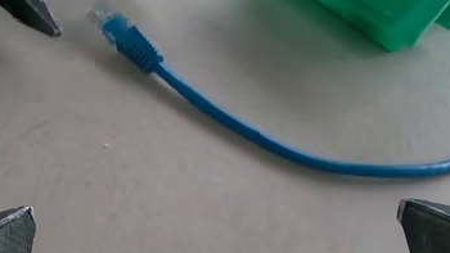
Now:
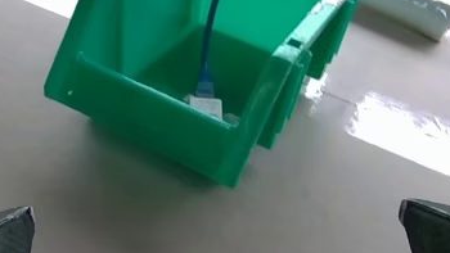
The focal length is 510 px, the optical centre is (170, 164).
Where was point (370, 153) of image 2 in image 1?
out of view
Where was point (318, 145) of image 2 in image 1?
out of view
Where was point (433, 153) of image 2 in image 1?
out of view
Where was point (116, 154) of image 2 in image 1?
[275, 3]
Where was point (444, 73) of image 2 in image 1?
out of view
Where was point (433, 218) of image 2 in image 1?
on the gripper
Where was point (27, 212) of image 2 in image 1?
on the gripper
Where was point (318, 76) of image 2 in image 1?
out of view
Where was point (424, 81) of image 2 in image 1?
out of view
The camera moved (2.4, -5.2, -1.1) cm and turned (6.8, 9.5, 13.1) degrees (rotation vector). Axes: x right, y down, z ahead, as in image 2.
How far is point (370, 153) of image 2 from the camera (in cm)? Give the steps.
In image 1: out of view, so can't triangulate
Estimated depth ≈ 31.6 cm
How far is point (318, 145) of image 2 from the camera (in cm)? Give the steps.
In image 1: out of view, so can't triangulate
Estimated depth ≈ 31.5 cm
